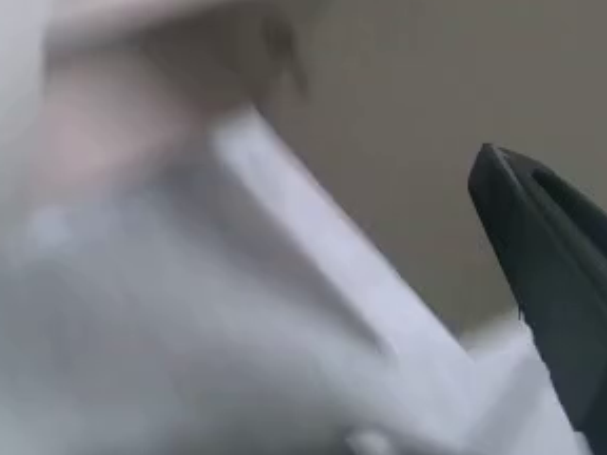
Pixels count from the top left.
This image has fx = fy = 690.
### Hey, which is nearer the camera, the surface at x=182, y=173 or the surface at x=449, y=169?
Should be the surface at x=449, y=169.

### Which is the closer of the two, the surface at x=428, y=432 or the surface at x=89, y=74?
Looks like the surface at x=89, y=74.

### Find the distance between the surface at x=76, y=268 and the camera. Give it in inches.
The depth is 34.0 inches.

